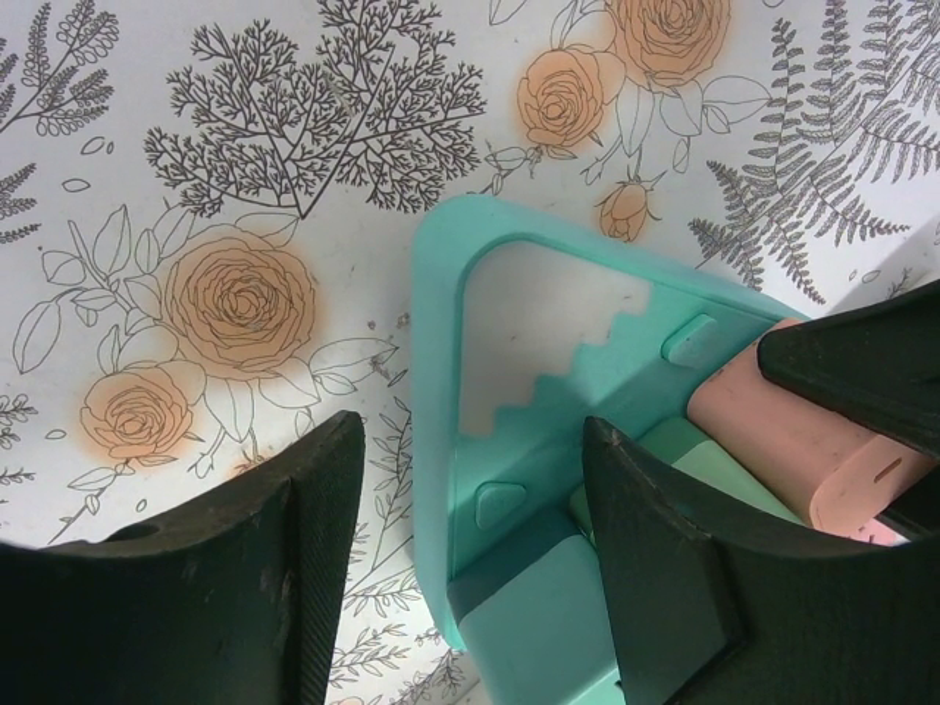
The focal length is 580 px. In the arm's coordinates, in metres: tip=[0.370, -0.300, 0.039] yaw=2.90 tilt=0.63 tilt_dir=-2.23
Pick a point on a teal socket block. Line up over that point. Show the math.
Teal socket block: at (438, 367)
Where the gripper would land: (469, 426)
Error right in the picture: about -0.010 m
Error up in the picture: about 0.020 m
Picture right, in the arm's axes = (cos(yaw), sin(yaw)) = (cos(2.90), sin(2.90)) = (-0.971, 0.239)
Picture up, in the arm's axes = (-sin(yaw), cos(yaw)) = (-0.239, -0.971)
Move = error right * picture right + error up * picture up = -0.010 * (-0.971, 0.239) + 0.020 * (-0.239, -0.971) = (0.005, -0.022) m
New position = tip + move = (0.370, -0.300) + (0.005, -0.022) = (0.375, -0.322) m
Distance to move = sqrt(0.005^2 + (-0.022)^2) = 0.023 m
Lined up before moving (within 0.02 m)? 0.023 >= 0.02, so no
